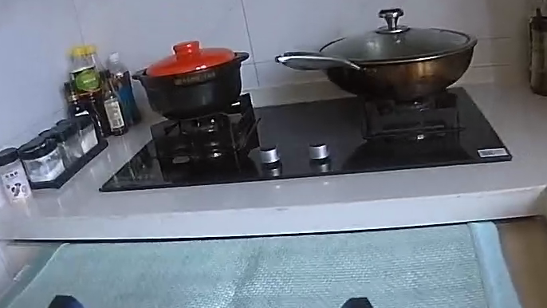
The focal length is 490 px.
> If air were blown at the wok seen at (405, 65) from the outside inward toward the photo's middle, which way would the wok seen at (405, 65) be pushed, right or left?
Left.
> If you cut the photo in half but wanted to keep the wok seen at (405, 65), which half would you keep, left or right?
Right.
